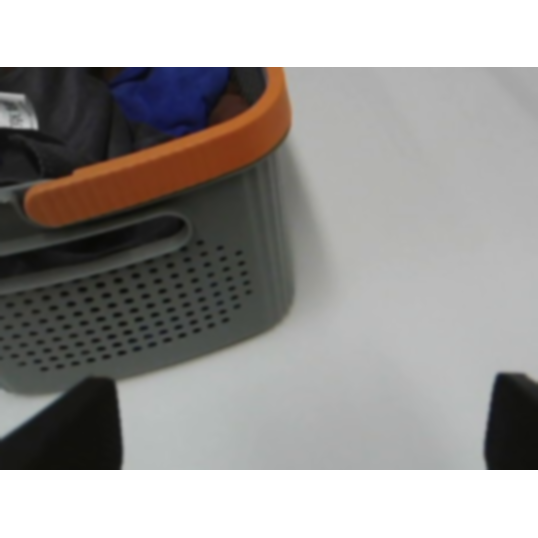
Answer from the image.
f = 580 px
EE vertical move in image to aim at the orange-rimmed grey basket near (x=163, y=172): Up.
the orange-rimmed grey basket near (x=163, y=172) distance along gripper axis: 18.1 cm.
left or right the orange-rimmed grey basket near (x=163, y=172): Left.
